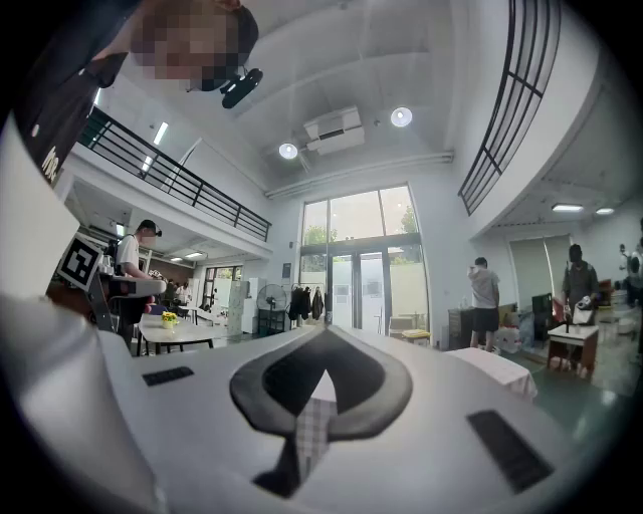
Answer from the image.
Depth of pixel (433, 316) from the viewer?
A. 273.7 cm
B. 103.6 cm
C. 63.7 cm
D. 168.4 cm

A.

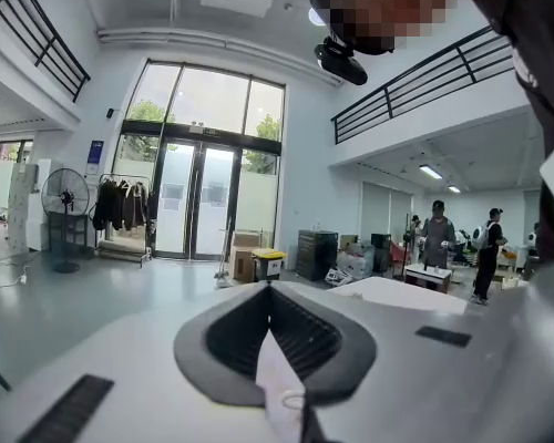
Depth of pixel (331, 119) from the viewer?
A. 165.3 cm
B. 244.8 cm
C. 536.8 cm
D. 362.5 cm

D.

